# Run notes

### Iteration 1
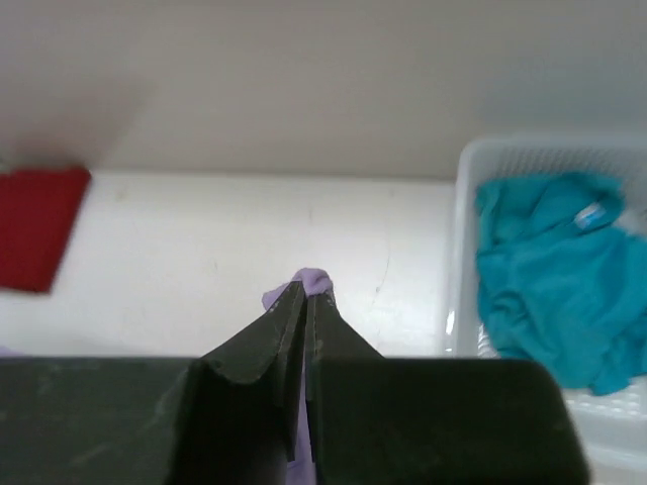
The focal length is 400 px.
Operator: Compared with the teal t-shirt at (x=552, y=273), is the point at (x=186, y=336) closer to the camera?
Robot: nope
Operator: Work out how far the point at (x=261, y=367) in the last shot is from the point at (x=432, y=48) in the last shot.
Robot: Close to 0.398 metres.
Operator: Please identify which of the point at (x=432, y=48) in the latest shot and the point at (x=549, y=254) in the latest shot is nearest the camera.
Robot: The point at (x=432, y=48) in the latest shot is closest.

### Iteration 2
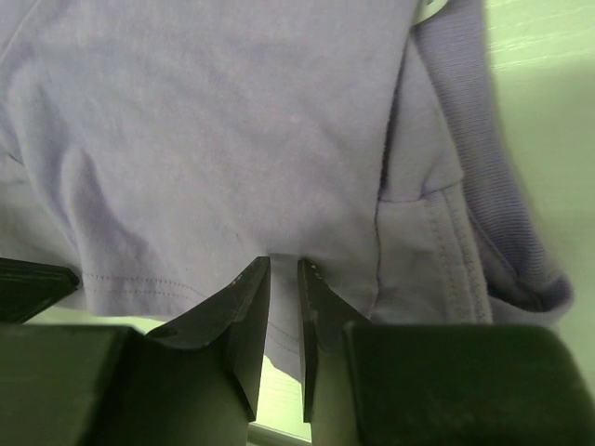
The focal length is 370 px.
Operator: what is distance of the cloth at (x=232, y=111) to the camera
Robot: The camera is 0.128 metres from the cloth at (x=232, y=111).
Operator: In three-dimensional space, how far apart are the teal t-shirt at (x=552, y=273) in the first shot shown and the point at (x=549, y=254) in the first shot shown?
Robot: Just about 0.023 metres.
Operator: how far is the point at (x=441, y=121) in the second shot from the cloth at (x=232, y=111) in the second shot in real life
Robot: The distance is about 0.070 metres.
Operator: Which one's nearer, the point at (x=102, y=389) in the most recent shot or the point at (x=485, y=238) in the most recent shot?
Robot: I'd say the point at (x=102, y=389) in the most recent shot.
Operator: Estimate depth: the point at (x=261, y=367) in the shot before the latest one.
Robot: 0.072 metres from the camera.
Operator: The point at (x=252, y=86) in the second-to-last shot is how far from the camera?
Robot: Looks like 0.467 metres.
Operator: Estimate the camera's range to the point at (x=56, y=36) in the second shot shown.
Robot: 0.142 metres.
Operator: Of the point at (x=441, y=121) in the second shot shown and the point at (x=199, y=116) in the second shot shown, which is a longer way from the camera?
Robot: The point at (x=199, y=116) in the second shot shown, it's more distant.
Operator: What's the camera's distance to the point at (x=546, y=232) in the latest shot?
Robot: That's 0.107 metres.
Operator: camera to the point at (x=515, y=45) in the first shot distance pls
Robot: Depth: 0.368 metres.
